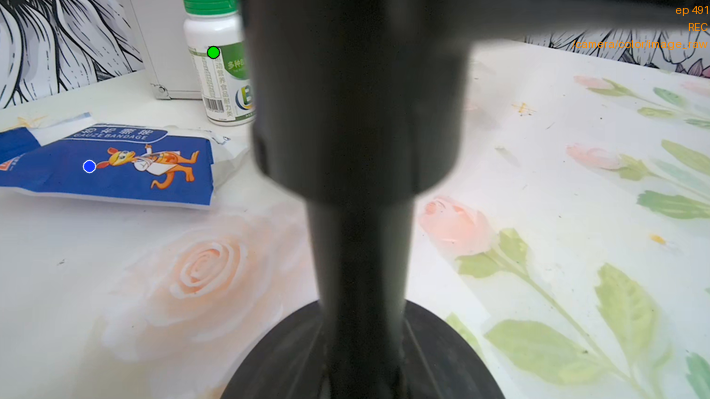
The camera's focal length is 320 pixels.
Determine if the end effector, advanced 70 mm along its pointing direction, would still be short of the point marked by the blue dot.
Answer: Yes
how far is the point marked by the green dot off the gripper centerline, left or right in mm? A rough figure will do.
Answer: Should be 128 mm to the left.
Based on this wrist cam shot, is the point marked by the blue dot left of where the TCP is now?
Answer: Yes
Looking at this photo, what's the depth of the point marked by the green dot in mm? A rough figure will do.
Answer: 263 mm.
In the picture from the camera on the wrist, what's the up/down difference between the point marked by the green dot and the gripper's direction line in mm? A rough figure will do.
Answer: 44 mm up relative to the gripper axis.
